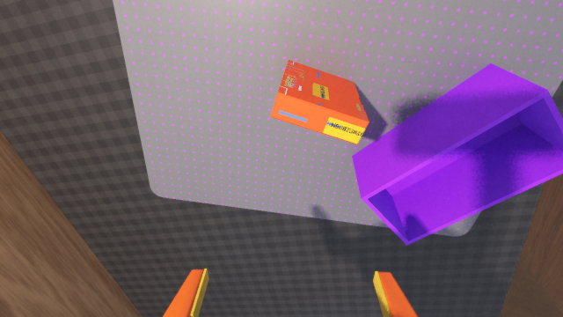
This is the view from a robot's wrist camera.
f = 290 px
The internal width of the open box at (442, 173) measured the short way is 5.5 cm.
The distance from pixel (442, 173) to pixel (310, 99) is 15.9 cm.
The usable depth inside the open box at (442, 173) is 5.7 cm.
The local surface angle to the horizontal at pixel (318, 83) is 90°.
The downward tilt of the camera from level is 58°.
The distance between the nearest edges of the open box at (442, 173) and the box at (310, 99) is 4.7 cm.
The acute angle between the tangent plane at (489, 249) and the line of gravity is 90°.
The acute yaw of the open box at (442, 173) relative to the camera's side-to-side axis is 44°.
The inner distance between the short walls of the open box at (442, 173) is 11.6 cm.
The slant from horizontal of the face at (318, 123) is 0°.
